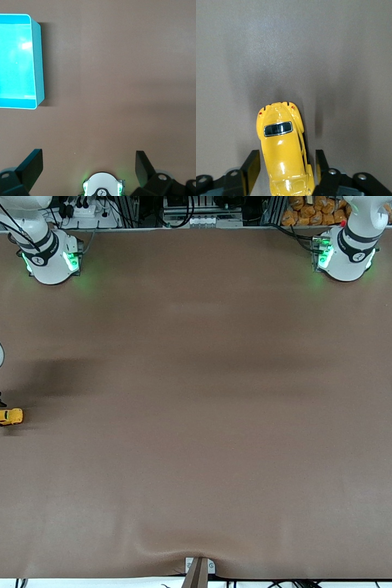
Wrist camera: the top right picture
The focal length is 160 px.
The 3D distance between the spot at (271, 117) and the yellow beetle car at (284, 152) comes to 0.036 m.
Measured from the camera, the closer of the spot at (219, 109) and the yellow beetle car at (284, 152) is the yellow beetle car at (284, 152).
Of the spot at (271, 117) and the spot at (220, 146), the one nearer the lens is the spot at (271, 117).
